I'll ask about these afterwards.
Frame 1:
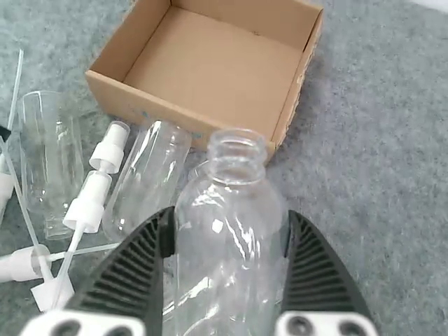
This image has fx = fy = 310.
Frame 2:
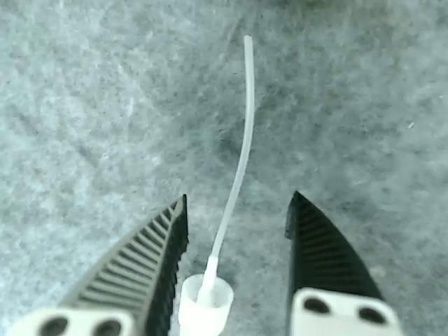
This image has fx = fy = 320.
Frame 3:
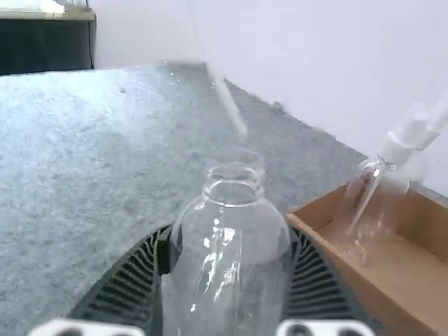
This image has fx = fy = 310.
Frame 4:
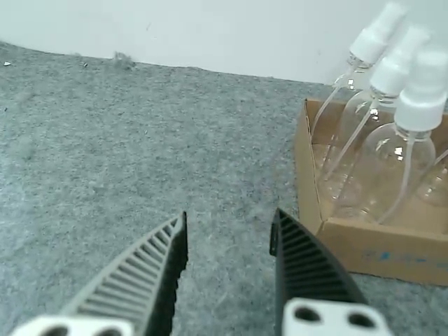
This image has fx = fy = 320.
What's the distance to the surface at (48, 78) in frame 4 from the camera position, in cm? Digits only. 45.1
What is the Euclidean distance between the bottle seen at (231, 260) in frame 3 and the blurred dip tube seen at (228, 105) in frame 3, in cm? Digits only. 51.0
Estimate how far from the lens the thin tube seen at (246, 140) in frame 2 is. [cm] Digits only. 13.9
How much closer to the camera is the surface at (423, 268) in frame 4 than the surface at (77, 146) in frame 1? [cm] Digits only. 5.8
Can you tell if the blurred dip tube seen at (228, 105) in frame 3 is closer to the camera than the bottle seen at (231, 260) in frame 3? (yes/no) no
